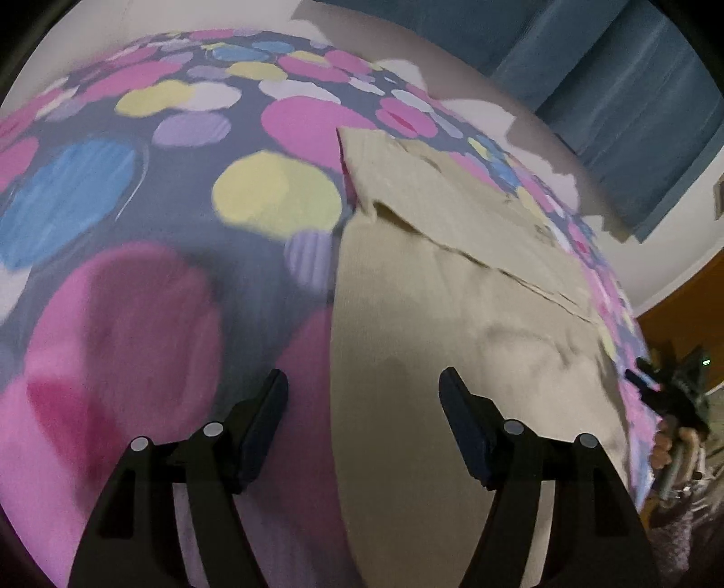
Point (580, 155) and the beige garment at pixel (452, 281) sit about 844 mm from each other.
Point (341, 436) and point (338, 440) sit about 2 mm from each other.
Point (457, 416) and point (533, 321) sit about 202 mm from each other.
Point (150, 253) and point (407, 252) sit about 166 mm from each other.
